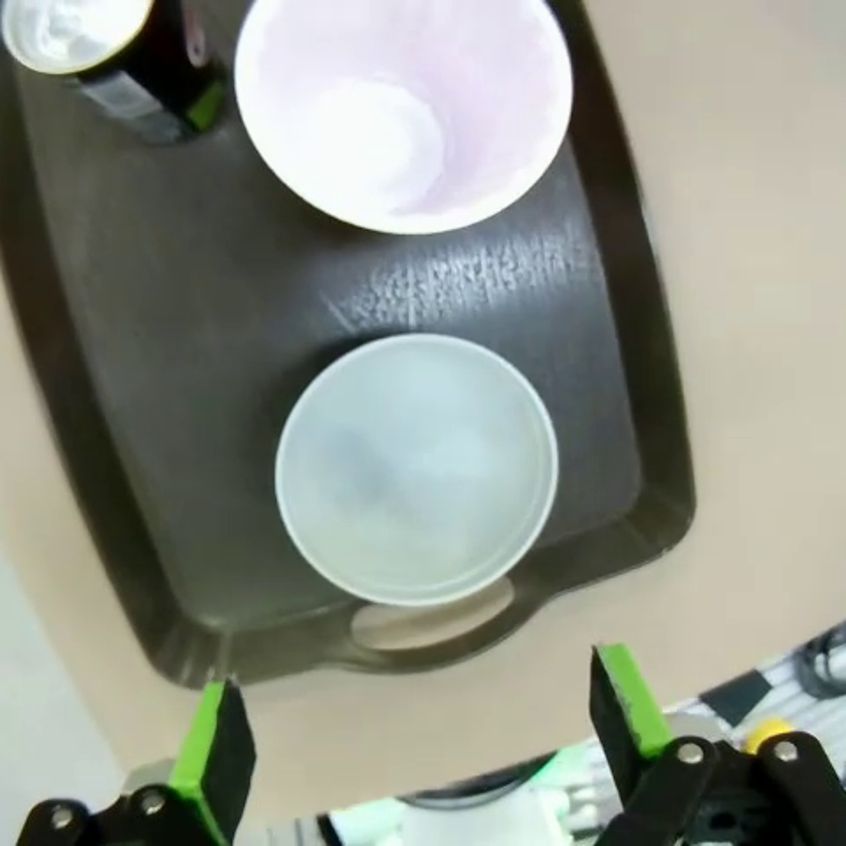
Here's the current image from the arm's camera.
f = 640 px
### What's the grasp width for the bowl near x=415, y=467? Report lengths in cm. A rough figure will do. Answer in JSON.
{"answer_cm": 11}

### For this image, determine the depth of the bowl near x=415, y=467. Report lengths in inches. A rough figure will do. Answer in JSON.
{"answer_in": 11}

